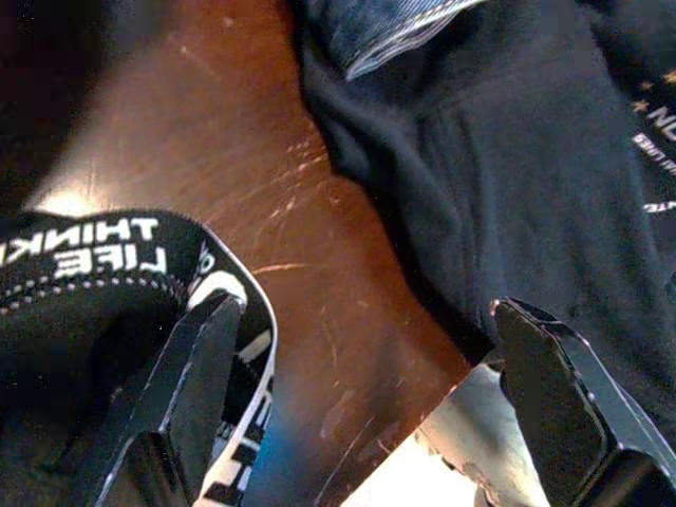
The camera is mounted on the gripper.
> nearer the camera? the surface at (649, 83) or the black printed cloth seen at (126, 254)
The black printed cloth seen at (126, 254).
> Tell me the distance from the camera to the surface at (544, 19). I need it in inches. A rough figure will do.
About 7 in.
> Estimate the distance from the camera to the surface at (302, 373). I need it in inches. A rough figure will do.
About 7 in.
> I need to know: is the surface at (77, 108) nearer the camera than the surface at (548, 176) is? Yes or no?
Yes.
